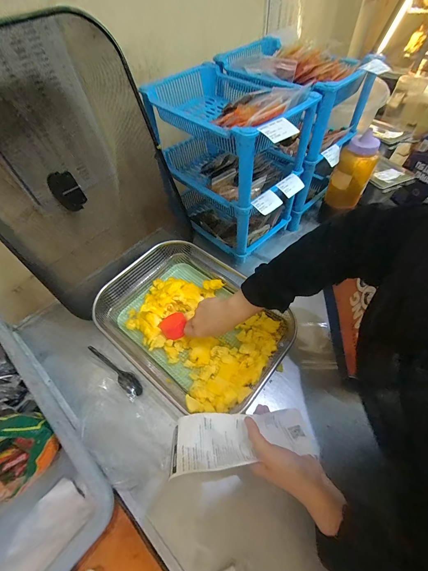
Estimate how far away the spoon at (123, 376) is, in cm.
51.2
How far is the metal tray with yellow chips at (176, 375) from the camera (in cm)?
53.0
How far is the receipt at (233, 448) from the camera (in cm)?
36.9
